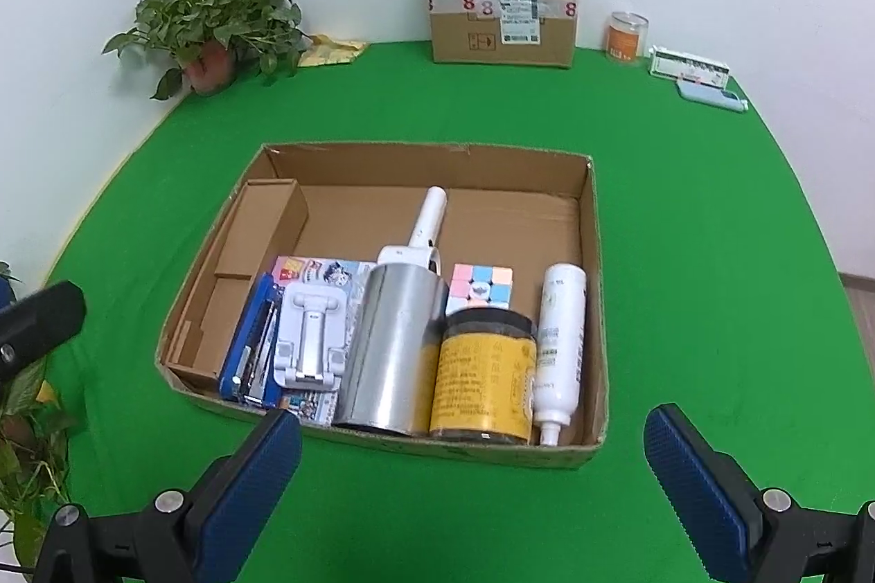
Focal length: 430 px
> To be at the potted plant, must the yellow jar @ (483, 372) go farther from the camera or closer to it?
farther
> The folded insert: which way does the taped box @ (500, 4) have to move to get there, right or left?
left
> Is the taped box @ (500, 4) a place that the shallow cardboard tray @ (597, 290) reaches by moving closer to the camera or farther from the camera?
farther
